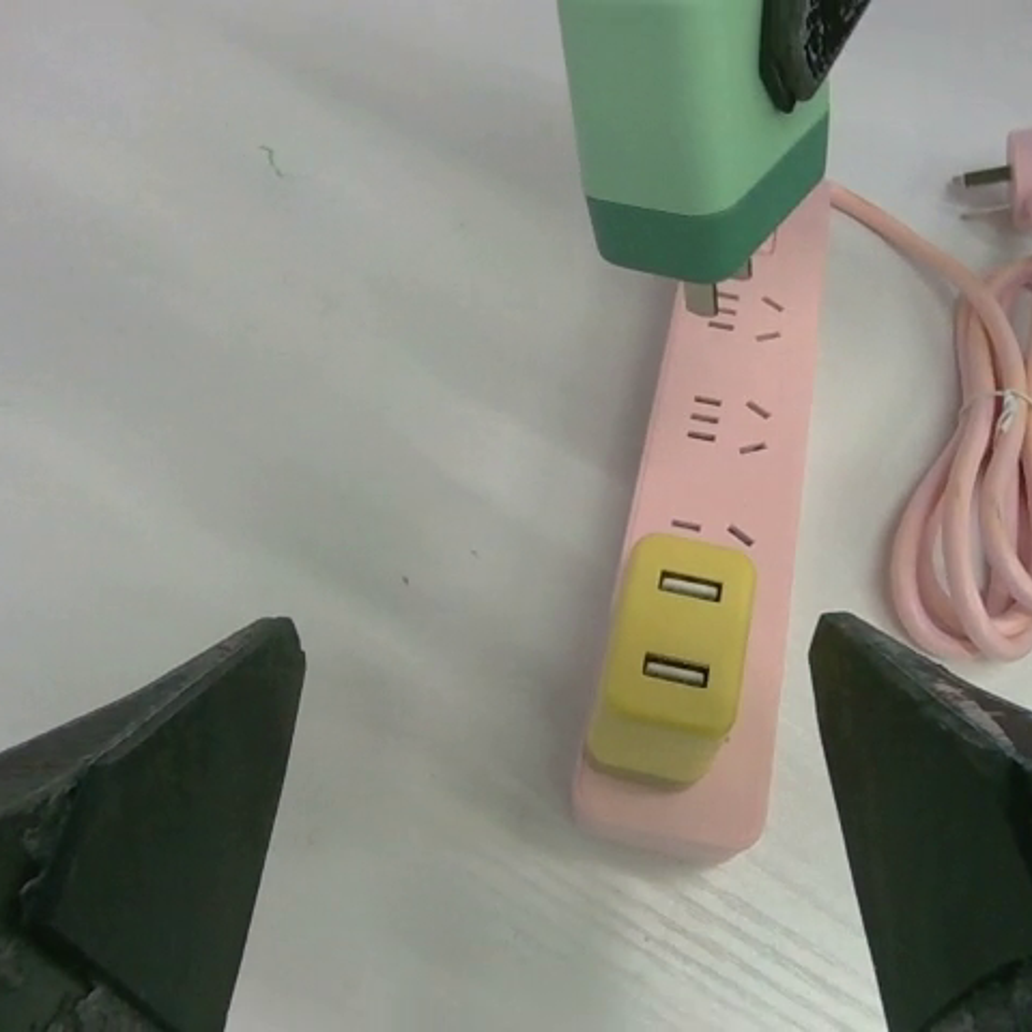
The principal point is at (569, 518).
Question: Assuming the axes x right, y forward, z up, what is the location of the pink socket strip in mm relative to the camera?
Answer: [41, 250, 12]

